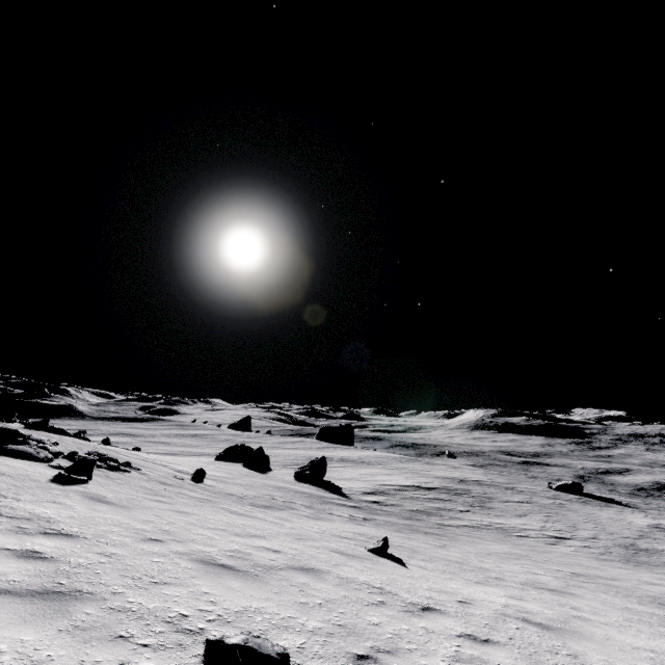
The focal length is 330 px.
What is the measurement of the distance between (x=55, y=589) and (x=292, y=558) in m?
4.49

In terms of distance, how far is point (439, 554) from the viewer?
447 inches

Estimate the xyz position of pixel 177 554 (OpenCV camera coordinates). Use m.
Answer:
(-2.49, 3.56, 5.34)

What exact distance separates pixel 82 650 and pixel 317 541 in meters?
7.45

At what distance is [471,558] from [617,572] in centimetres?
616

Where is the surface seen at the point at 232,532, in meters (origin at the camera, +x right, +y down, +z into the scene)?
(-2.33, 4.64, 7.72)

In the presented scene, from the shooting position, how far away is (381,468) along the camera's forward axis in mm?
41219

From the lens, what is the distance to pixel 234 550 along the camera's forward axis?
6379mm

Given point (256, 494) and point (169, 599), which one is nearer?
point (169, 599)

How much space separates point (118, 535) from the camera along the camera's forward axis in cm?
552

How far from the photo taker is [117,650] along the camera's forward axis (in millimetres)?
2623

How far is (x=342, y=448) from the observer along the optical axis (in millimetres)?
75500

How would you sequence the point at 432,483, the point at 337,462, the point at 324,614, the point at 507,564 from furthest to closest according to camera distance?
the point at 337,462 → the point at 432,483 → the point at 507,564 → the point at 324,614

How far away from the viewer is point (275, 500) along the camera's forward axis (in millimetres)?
16109

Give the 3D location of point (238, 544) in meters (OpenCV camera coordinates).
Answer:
(-1.93, 4.35, 6.81)

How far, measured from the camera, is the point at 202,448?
62.2 metres

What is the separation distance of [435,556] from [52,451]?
1341cm

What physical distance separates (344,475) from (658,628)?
28570 millimetres

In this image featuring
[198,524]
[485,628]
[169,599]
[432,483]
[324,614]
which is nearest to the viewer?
[169,599]

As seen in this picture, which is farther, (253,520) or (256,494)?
(256,494)

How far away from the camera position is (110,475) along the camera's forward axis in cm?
1140

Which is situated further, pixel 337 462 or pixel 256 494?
pixel 337 462

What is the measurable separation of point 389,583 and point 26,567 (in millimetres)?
5992
